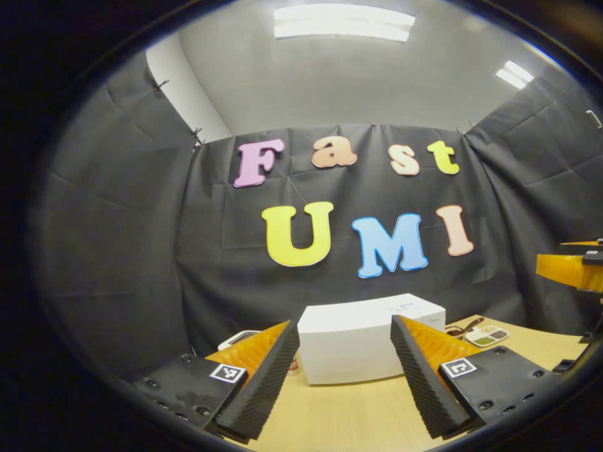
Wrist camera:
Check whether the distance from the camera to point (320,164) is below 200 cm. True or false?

True

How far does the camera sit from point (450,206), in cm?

89.2

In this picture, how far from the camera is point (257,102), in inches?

87.7

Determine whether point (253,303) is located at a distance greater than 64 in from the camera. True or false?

False

